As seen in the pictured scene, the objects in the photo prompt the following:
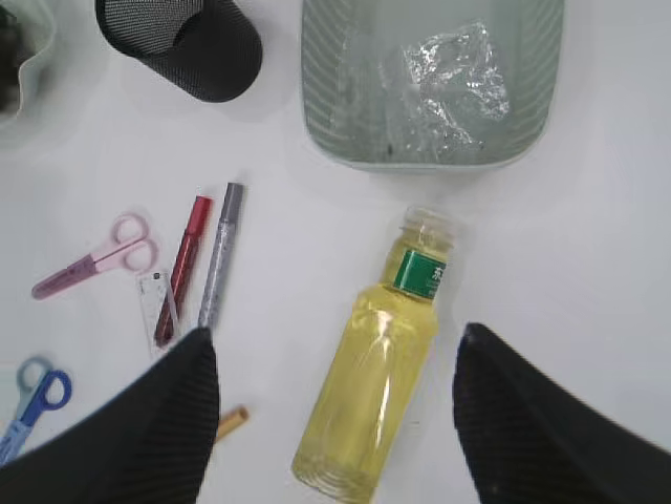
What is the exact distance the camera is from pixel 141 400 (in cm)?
8.6

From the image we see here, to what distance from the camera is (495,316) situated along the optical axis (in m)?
0.38

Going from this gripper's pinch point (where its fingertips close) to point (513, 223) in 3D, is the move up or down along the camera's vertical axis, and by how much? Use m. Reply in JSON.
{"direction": "up", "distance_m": 0.032}

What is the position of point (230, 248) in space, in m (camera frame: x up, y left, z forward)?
(-0.013, 0.089, 0.426)

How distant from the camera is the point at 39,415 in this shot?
46.0cm

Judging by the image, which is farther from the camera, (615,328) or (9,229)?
(9,229)

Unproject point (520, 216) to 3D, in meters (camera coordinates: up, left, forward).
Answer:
(0.011, -0.135, 0.382)

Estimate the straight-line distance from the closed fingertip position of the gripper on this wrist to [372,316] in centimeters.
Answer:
22.7

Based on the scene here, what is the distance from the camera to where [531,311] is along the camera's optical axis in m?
0.38

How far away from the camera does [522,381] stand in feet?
0.30

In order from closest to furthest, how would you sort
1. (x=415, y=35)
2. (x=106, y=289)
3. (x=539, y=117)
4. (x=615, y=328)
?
(x=539, y=117)
(x=615, y=328)
(x=415, y=35)
(x=106, y=289)

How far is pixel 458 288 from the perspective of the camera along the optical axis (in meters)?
0.39

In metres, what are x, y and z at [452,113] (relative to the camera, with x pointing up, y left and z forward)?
(0.089, -0.087, 0.389)

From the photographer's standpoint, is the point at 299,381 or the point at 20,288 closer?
the point at 299,381

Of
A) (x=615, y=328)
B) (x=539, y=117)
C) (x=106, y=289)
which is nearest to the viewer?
(x=539, y=117)

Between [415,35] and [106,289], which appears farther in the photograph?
[106,289]

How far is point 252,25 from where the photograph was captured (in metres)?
0.43

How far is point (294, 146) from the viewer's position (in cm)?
42.5

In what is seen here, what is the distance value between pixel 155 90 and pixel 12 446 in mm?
341

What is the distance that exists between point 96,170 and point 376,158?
254 mm

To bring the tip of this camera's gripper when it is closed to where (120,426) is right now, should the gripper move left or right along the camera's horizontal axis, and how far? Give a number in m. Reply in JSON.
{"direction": "left", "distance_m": 0.032}

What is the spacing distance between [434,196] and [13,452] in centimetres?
43.2

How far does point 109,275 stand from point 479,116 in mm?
337

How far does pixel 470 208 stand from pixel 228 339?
222 mm

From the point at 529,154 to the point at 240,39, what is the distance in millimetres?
234

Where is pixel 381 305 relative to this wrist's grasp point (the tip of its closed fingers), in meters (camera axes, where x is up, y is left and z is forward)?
(-0.024, -0.030, 0.225)

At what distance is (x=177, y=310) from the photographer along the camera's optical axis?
1.400ft
